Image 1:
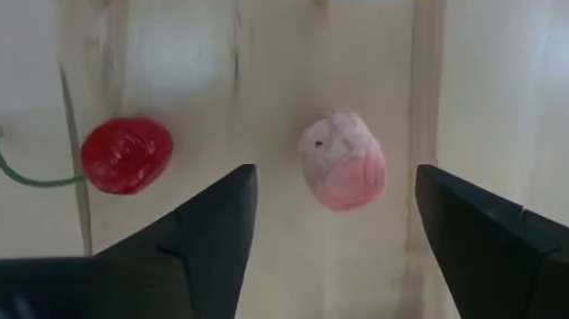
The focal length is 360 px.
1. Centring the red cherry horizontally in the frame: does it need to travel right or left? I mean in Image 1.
Right.
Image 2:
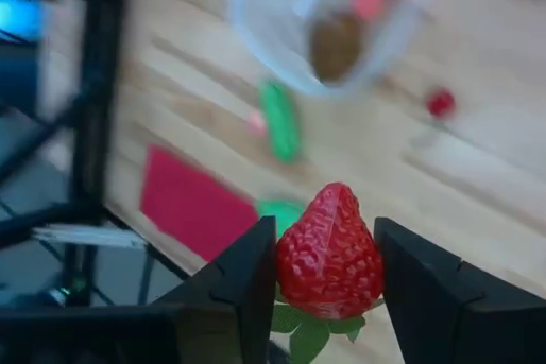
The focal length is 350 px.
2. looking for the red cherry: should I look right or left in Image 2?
Right.
